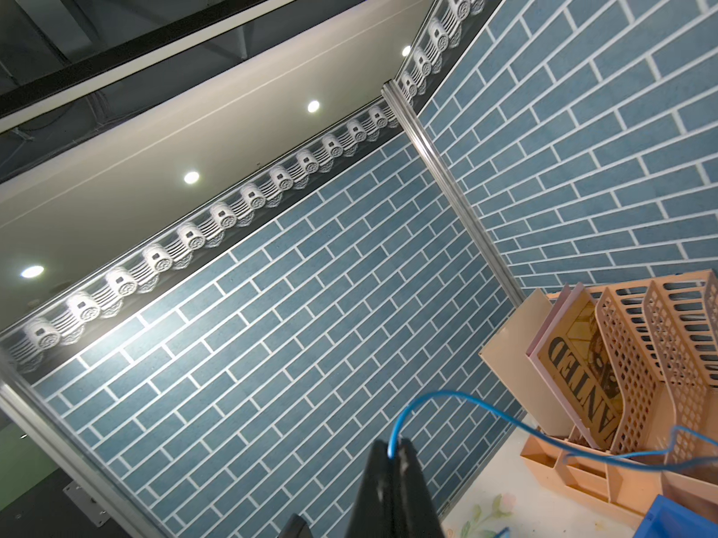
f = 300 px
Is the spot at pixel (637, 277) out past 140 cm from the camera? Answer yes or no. no
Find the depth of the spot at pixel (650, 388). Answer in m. 0.610
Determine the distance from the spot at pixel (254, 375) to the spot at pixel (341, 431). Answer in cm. 25.1
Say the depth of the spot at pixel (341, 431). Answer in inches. 29.8
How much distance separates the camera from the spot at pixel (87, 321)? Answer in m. 0.646
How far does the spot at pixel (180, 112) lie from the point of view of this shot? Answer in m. 0.472
